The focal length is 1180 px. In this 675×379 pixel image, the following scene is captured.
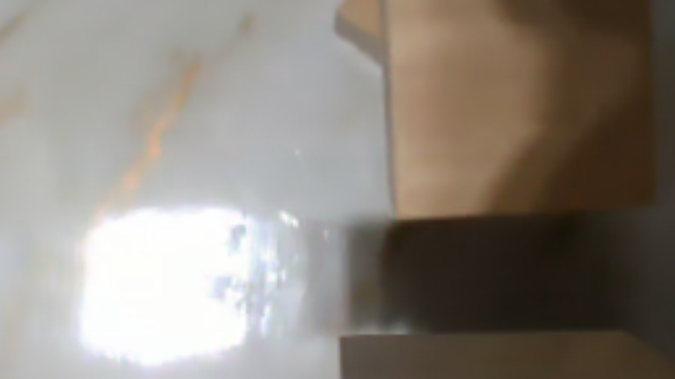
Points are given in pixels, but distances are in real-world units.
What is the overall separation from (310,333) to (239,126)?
0.239 ft

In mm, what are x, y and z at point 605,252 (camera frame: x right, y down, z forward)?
(89, 21, 395)

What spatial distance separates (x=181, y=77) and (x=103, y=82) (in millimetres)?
26

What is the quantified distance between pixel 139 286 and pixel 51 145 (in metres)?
0.055

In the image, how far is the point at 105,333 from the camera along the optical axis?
0.393m

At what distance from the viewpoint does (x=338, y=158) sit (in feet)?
1.287

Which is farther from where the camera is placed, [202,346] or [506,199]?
[202,346]

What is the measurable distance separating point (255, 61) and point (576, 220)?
11.9cm

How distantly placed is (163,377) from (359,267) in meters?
0.076

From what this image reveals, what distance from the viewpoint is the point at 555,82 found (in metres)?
0.276

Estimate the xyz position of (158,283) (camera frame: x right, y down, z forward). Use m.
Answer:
(-0.060, 0.031, 0.392)

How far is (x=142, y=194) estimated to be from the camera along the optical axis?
391 mm

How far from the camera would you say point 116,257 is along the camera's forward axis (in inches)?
15.43

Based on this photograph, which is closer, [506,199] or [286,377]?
[506,199]

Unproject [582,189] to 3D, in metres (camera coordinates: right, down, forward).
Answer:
(0.057, 0.000, 0.277)

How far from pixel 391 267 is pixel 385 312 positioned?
1.5 cm

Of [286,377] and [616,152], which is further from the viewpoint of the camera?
[286,377]

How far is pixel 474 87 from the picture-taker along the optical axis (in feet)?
0.904

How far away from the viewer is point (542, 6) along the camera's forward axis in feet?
0.902

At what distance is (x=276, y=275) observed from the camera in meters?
0.393

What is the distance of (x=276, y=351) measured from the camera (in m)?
0.394
